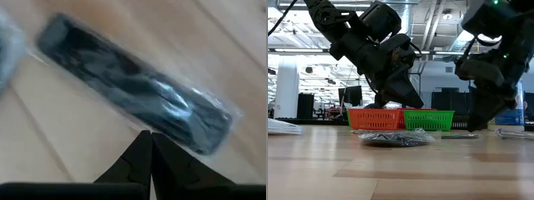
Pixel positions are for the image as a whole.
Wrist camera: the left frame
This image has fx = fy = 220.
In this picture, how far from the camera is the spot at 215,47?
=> 123 millimetres
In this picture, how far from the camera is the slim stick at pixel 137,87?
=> 126 millimetres
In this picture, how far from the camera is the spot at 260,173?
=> 110 millimetres
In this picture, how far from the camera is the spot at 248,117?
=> 115 millimetres
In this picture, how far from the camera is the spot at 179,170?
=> 66 millimetres
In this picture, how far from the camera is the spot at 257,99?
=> 115 millimetres
